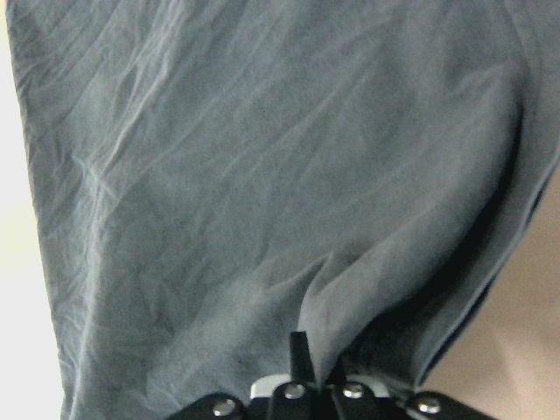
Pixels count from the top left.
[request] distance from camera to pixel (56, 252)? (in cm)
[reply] Around 30.7 centimeters.
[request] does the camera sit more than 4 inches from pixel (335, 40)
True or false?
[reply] True.
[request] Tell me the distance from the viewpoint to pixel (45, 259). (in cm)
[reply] Around 31.3 centimeters.
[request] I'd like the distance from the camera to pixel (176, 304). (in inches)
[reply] Around 9.2 inches.
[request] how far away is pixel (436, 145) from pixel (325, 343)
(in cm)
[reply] Around 9.5 centimeters.
